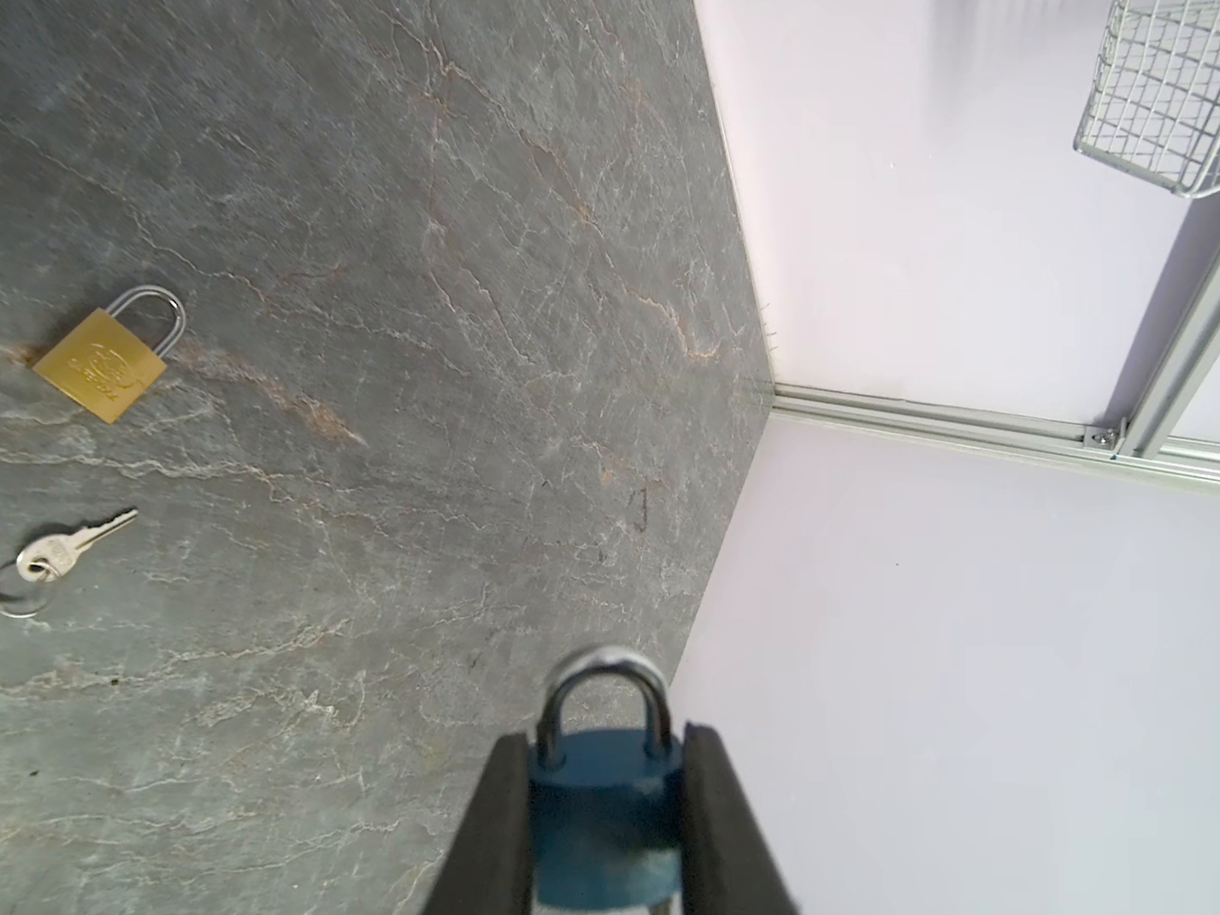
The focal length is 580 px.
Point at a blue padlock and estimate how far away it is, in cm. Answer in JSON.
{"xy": [608, 776], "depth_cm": 8.0}
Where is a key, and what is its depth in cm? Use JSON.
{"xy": [55, 551], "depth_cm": 18.2}
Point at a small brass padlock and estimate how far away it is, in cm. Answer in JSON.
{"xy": [100, 363], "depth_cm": 17.5}
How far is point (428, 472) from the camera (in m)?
0.304
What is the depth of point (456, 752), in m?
0.362
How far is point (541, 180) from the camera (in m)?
0.338
